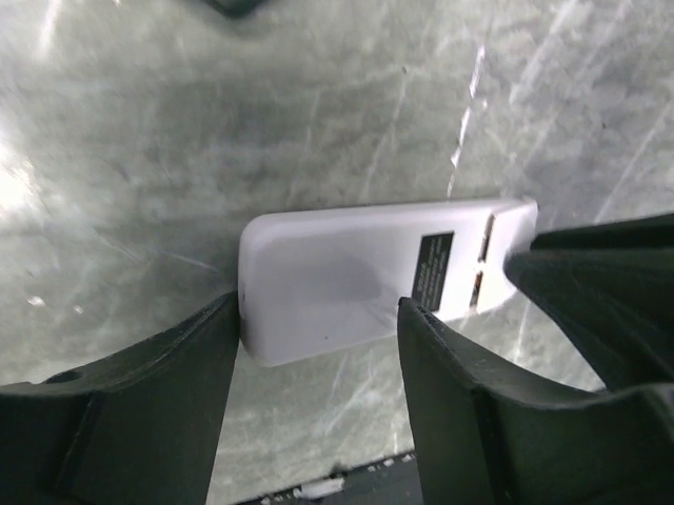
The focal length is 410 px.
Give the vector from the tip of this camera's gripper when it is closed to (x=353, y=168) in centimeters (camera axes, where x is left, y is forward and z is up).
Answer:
(-1.2, 0.3, 5.0)

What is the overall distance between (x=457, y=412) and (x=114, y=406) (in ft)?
0.198

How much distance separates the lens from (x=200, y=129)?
12.4 cm

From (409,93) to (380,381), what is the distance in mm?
135

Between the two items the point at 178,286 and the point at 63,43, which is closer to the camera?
the point at 63,43

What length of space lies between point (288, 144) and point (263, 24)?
0.036 m

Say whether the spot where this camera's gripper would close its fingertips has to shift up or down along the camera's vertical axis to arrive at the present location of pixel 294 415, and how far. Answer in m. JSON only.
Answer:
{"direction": "down", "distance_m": 0.056}

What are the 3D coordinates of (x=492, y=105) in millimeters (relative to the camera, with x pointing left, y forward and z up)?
(-65, 169, 62)

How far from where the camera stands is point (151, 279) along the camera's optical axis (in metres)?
0.136

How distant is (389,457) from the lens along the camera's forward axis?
0.779 ft

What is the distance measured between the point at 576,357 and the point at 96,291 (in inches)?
11.82

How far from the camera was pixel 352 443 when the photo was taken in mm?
217

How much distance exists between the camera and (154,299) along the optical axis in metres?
0.139

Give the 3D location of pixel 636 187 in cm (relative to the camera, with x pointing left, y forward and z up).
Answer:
(-17.7, 24.0, 4.0)

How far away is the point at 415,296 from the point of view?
0.166 meters

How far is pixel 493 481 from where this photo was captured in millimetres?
66

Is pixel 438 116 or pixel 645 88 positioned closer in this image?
pixel 438 116

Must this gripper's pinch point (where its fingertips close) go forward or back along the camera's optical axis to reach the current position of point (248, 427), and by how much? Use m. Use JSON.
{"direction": "forward", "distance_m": 0.032}

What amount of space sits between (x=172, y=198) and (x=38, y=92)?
0.139 ft

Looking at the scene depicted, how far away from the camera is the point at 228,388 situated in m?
0.133

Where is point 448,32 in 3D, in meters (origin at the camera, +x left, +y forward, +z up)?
(-0.041, 0.147, 0.080)

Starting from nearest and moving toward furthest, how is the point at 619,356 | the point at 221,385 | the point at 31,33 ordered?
1. the point at 31,33
2. the point at 221,385
3. the point at 619,356

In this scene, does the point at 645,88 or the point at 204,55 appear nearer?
the point at 204,55

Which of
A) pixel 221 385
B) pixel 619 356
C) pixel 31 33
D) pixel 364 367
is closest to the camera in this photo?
pixel 31 33

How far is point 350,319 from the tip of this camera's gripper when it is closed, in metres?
0.013

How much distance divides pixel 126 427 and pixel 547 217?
21.1 centimetres

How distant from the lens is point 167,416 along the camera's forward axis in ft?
0.282
